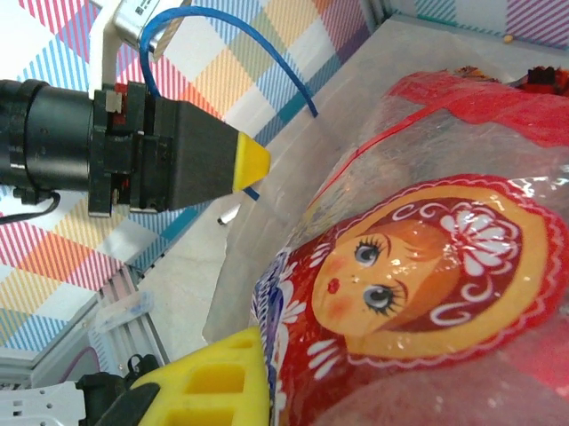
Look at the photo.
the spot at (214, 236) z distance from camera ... 24.5 inches
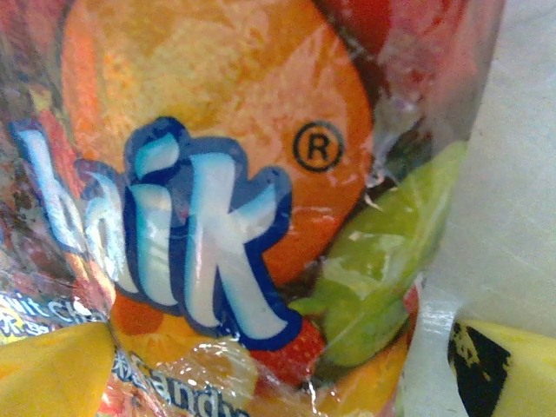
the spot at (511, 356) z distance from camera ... 2.7 inches
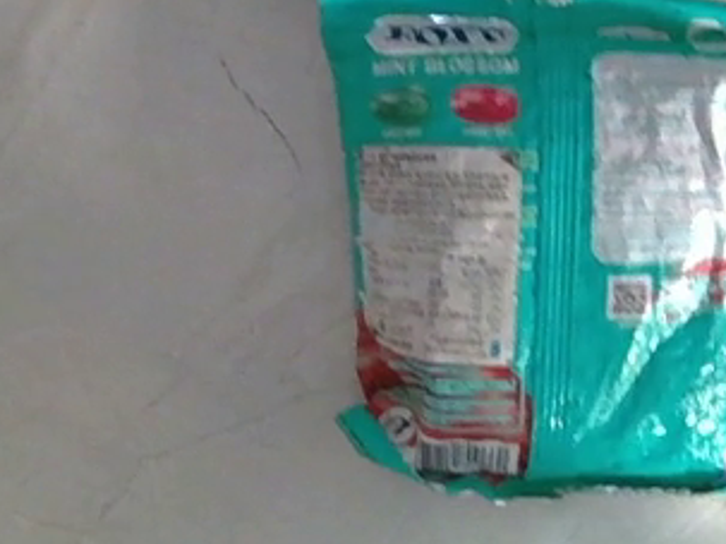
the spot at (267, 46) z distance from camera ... 11.6 inches
